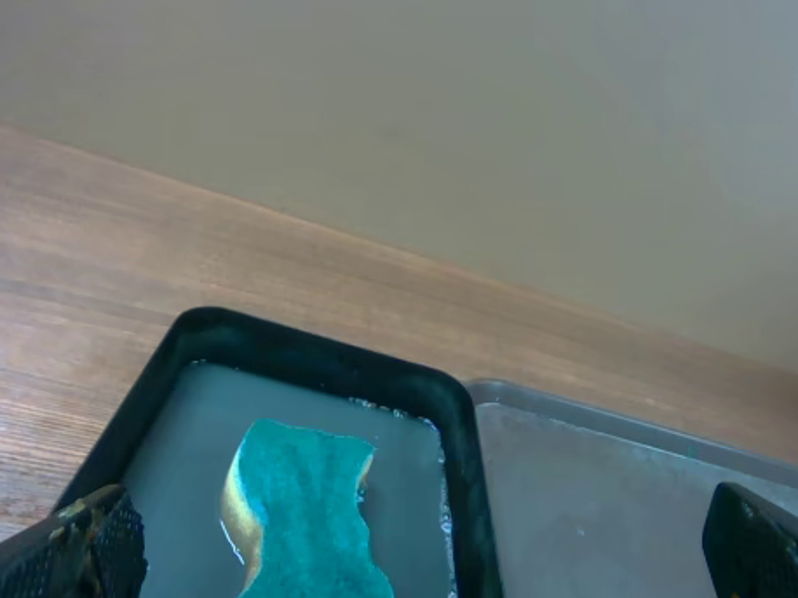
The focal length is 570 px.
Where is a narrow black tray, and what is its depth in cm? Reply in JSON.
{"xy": [216, 337], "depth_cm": 35.1}
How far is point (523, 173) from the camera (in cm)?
59.7
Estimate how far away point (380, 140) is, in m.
0.571
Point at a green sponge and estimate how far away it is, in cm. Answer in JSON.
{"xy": [316, 584], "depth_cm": 22.6}
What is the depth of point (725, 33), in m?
0.532
